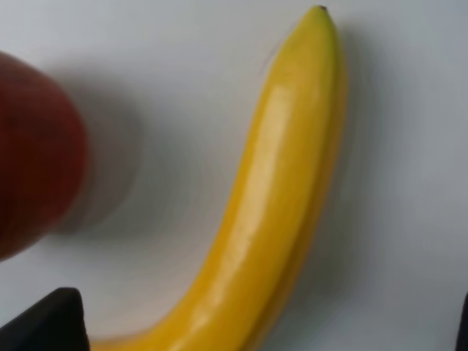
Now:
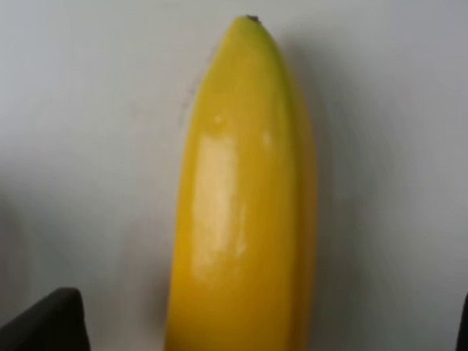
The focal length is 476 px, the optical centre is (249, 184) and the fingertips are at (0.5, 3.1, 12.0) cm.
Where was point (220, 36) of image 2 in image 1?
[298, 17]
